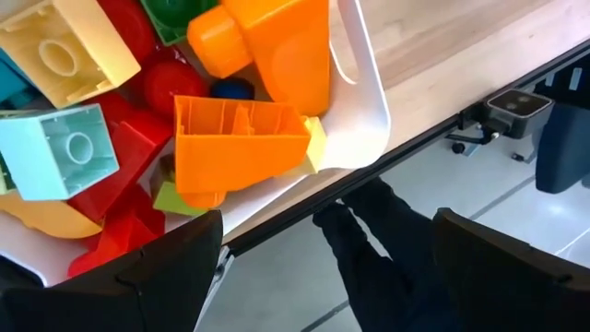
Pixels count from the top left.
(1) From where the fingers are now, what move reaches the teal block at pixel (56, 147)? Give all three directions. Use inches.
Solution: left by 4.0, up by 1.0, forward by 0.5
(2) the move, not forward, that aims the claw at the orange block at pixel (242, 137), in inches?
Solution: left by 1.4, up by 0.9
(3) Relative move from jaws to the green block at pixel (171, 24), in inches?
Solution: left by 2.7, up by 2.8, forward by 2.0
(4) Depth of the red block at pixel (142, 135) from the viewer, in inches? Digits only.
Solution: 5.4
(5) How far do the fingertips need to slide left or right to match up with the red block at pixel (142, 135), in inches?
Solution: left by 3.2
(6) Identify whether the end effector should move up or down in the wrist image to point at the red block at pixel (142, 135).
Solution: up
